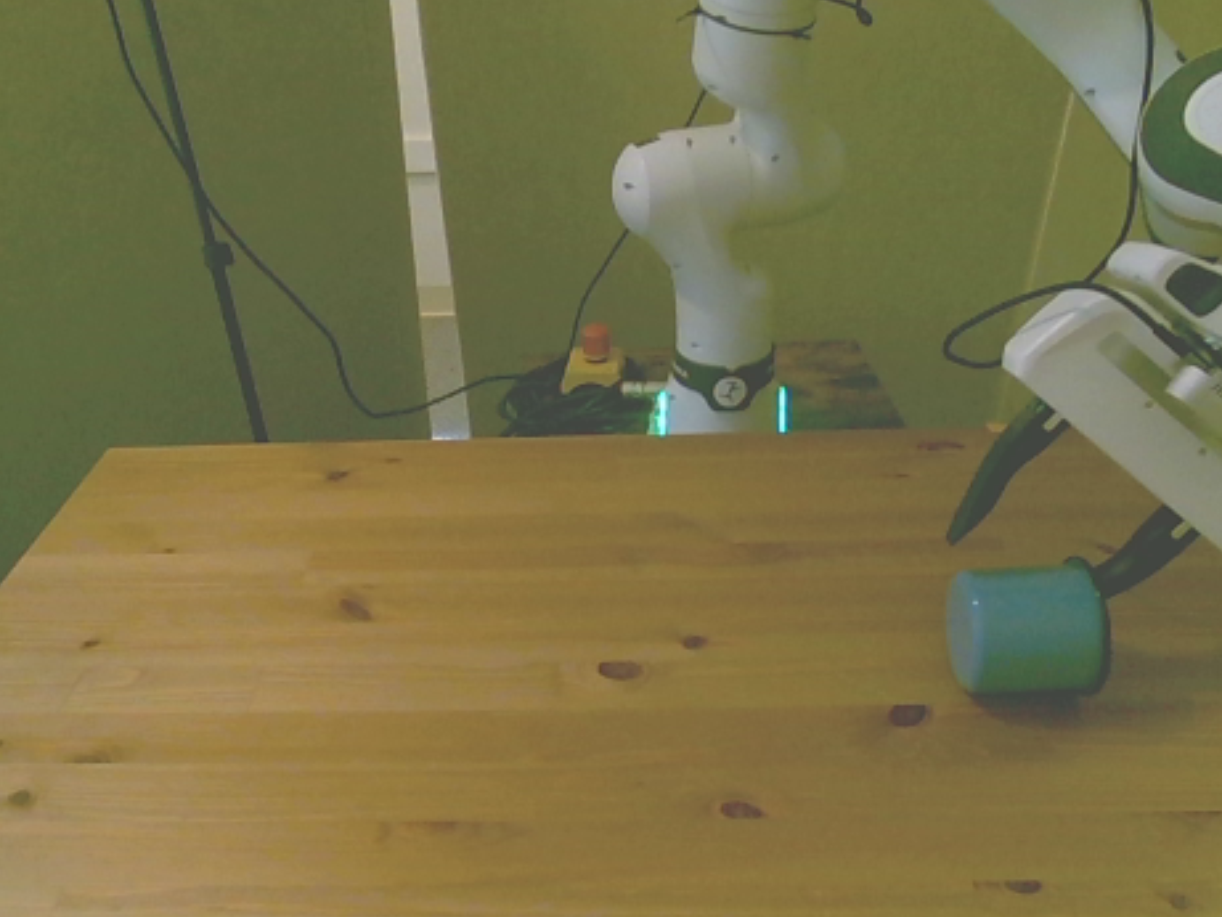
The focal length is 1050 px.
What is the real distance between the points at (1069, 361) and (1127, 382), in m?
0.036
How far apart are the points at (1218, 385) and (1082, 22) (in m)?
0.290
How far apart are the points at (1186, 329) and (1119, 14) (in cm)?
26.8
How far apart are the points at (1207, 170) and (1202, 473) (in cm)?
17.0
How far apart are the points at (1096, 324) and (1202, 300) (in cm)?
5.2
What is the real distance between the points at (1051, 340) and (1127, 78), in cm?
25.0
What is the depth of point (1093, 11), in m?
0.706
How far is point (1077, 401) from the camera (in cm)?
60.9
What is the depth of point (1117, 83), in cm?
71.4
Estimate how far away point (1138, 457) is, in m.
0.615
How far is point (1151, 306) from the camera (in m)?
0.579
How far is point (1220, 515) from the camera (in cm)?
62.1
